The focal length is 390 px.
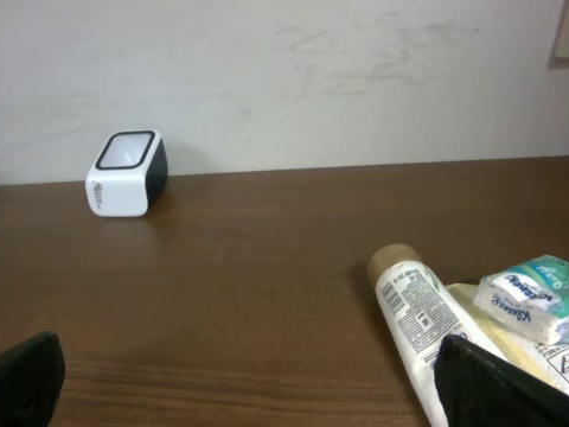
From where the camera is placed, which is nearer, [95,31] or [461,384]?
[461,384]

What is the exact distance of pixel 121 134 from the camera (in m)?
0.570

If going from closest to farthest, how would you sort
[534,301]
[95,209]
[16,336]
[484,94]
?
[534,301] → [16,336] → [95,209] → [484,94]

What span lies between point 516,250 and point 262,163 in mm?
371

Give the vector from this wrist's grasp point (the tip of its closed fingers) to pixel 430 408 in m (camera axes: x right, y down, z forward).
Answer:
(0.101, 0.089, 0.157)

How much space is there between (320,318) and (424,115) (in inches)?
15.16

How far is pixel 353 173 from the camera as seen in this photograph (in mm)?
605

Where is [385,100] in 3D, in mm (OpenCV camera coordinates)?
(147, -166, 580)

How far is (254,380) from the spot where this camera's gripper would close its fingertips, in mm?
215

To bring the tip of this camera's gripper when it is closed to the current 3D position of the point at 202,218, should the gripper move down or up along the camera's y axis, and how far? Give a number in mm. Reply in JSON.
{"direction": "up", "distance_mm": 27}

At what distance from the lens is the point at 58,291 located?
39.0 cm

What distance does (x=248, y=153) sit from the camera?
2.057 feet

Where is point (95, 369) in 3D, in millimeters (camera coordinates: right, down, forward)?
(-154, 128, 300)

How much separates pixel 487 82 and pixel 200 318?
50.5 centimetres

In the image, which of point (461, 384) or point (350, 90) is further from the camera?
point (350, 90)

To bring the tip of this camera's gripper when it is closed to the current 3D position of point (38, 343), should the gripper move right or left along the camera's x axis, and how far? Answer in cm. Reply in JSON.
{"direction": "left", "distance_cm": 4.5}

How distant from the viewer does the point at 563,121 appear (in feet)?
1.935

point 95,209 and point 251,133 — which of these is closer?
point 95,209

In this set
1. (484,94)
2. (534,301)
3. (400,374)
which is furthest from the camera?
(484,94)

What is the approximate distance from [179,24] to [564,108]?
22.07 inches

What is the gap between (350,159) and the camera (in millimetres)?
628

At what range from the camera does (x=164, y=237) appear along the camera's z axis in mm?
473

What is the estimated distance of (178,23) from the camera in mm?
532

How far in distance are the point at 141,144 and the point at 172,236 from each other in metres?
0.165

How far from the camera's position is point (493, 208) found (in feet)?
1.615

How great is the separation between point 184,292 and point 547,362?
29.0 centimetres

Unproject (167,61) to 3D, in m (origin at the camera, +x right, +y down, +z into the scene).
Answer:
(-0.175, -0.227, 0.558)
